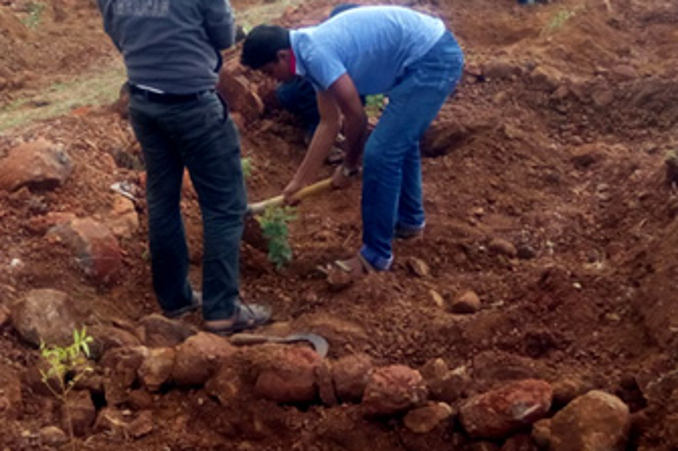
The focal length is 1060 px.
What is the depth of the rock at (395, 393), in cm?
370.3
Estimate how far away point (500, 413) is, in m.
3.514
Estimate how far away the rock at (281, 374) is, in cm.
389.8
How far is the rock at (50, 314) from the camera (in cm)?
451.0
